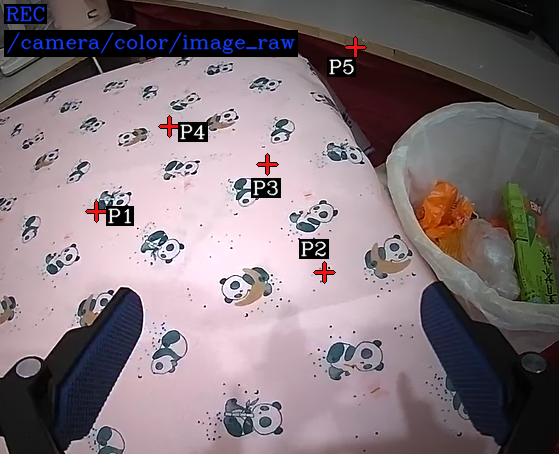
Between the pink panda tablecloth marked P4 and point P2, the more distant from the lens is the pink panda tablecloth marked P4.
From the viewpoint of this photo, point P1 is 31.9 cm away.
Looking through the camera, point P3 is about 33.5 cm away.
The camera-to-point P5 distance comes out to 43.7 cm.
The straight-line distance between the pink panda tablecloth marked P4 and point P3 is 13.3 cm.
